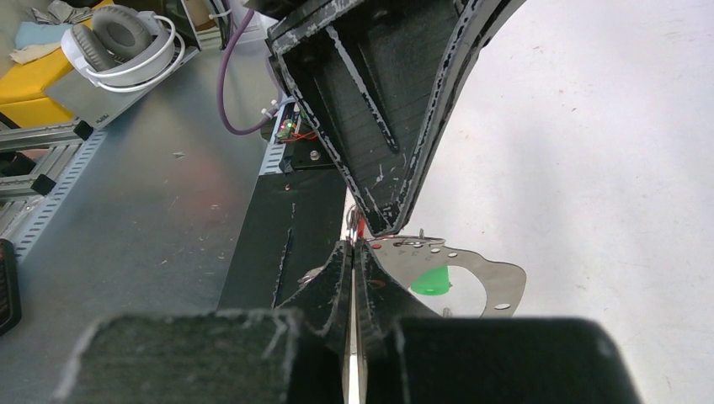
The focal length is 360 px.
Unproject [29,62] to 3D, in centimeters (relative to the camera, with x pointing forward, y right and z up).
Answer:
(192.8, -175.3, 76.2)

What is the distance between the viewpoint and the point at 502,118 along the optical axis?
0.45 m

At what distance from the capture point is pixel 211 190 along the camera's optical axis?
0.49 meters

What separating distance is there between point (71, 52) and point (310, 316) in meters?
0.81

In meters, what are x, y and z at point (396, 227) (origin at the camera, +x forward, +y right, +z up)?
(0.138, 0.015, -0.009)

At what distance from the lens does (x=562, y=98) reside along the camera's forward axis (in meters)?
0.45

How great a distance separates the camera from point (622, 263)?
0.32 m

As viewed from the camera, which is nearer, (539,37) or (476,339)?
(476,339)

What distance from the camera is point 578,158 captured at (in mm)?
390

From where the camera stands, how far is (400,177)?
13.2 cm

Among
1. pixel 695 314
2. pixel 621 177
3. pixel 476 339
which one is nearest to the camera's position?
pixel 476 339

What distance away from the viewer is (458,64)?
0.373ft

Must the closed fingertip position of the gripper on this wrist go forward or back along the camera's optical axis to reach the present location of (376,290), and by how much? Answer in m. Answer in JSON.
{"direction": "back", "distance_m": 0.058}

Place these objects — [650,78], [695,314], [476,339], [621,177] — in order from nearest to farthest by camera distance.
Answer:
[476,339]
[695,314]
[621,177]
[650,78]

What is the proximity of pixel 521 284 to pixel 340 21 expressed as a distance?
283 mm

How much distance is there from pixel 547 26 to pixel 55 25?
8.448 ft

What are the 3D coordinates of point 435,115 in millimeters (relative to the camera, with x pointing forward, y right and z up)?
(118, 25, 29)

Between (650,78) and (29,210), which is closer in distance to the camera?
(650,78)

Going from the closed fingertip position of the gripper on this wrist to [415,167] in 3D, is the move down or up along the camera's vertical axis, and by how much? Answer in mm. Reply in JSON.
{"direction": "up", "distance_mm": 31}

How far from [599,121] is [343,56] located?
0.41m

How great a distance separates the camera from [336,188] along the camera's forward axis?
1.457 feet

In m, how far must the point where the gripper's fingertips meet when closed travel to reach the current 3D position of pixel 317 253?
0.25

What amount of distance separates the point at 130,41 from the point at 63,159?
26.8 centimetres

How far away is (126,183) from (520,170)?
0.55m

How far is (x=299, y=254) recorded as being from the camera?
0.40 metres

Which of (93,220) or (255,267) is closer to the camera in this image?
(255,267)

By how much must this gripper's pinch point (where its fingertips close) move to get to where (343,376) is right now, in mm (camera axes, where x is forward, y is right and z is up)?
(-91, -1, -10)
